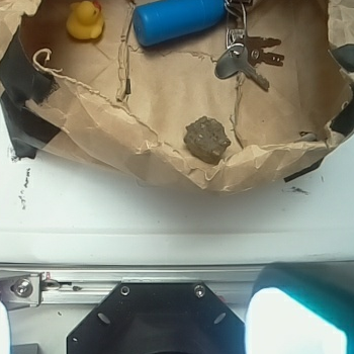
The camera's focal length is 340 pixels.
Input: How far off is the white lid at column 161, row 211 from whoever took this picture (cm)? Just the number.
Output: 29
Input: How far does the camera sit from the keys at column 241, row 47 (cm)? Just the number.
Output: 31
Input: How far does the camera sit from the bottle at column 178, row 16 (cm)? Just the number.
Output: 28
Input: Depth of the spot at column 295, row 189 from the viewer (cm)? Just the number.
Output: 31
